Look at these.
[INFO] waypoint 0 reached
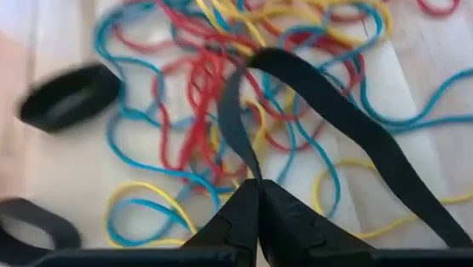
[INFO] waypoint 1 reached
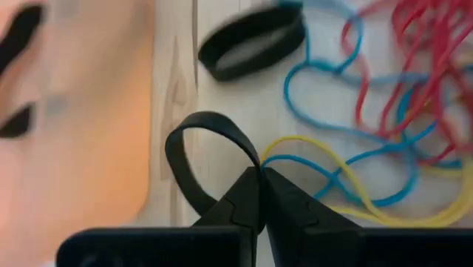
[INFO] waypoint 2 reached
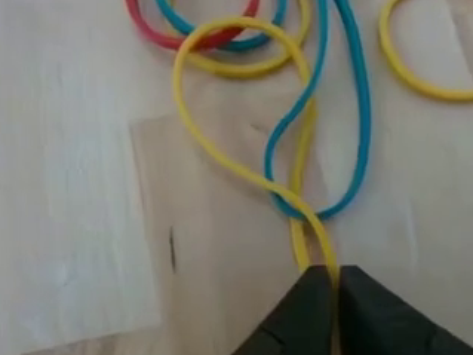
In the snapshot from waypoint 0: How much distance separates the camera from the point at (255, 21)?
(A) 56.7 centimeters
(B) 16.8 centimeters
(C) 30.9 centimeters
B
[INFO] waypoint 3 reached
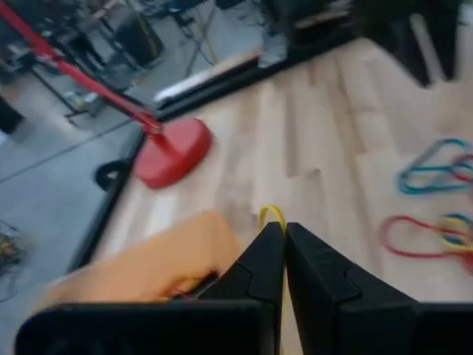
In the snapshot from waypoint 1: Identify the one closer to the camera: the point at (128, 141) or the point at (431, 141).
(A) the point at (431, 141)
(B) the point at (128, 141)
A
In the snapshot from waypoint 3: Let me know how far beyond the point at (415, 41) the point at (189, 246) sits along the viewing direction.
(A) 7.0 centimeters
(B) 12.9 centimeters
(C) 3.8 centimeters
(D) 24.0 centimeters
B
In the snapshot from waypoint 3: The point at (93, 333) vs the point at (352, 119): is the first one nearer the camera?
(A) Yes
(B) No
A
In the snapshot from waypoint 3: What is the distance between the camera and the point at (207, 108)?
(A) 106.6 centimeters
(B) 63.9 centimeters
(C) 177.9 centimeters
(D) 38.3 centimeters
B
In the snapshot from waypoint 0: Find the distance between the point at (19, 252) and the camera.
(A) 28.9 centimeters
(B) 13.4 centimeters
B
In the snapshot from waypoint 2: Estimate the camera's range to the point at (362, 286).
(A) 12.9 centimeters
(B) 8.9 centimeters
B
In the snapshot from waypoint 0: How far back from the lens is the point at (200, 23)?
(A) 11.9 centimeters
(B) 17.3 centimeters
B
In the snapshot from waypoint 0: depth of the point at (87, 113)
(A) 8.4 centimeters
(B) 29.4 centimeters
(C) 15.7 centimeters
C
